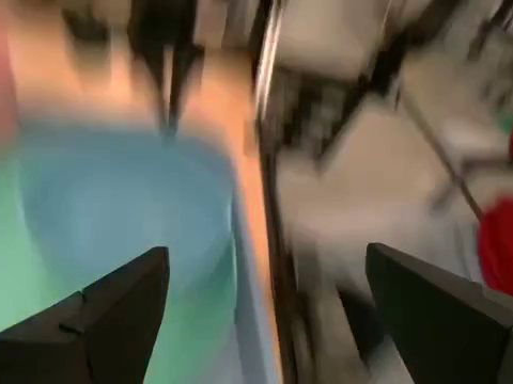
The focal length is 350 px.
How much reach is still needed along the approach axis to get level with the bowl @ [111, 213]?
Roughly 17.4 centimeters.
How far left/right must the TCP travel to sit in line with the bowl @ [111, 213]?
11.4 centimeters to the left.
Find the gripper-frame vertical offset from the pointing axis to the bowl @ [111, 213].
6.0 centimeters down.
